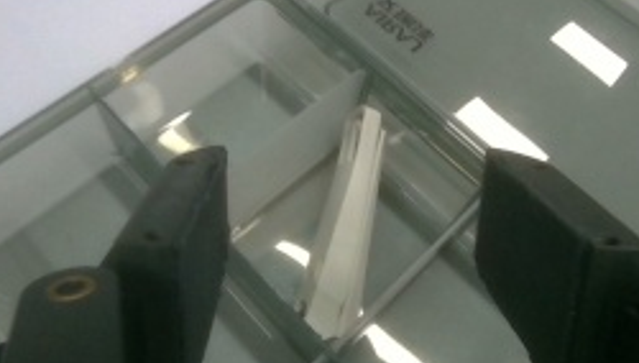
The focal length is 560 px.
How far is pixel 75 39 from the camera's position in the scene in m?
0.205

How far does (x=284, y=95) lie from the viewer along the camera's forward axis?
20.1 cm

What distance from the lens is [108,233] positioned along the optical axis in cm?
17.5

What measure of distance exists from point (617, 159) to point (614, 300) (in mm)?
150

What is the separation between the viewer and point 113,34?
20.7 cm

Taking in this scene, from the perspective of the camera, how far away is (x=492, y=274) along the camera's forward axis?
9.8 centimetres

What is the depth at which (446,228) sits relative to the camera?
0.177 m

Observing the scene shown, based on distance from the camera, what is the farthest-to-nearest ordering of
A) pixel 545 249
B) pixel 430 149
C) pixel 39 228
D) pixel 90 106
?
pixel 430 149, pixel 39 228, pixel 90 106, pixel 545 249

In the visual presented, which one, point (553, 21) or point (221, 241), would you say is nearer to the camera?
point (221, 241)

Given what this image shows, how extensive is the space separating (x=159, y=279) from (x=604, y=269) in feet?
0.182

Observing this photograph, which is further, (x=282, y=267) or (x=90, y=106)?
(x=282, y=267)

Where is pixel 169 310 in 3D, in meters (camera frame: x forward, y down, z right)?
(0.069, 0.016, -0.019)

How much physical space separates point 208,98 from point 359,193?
0.070 m

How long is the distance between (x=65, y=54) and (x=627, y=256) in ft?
0.641

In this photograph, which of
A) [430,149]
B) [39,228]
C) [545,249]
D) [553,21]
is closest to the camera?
[545,249]

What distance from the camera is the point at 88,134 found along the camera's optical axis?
0.530 ft

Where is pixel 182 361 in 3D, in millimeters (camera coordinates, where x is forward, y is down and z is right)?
(72, 23, -18)

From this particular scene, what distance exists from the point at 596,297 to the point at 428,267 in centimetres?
10.8

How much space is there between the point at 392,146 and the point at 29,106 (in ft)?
0.422

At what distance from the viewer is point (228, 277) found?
170 millimetres

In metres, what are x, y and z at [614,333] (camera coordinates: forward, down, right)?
(0.074, 0.020, 0.038)

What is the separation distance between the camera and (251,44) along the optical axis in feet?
0.632
